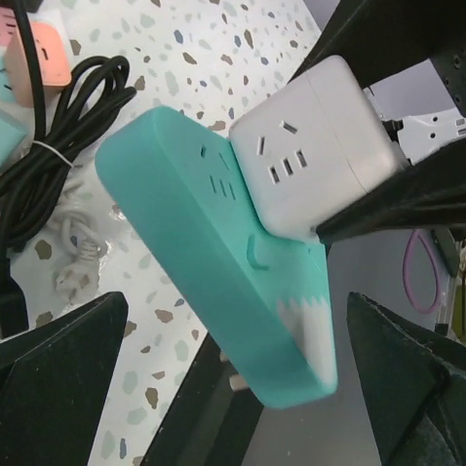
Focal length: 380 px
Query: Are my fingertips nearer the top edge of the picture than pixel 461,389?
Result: Yes.
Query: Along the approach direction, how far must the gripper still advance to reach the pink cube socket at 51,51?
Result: Approx. 0.183 m.
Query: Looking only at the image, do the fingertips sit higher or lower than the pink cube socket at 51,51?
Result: In the image, the fingertips appear lower than the pink cube socket at 51,51.
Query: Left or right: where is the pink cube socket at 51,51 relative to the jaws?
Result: I'm going with left.
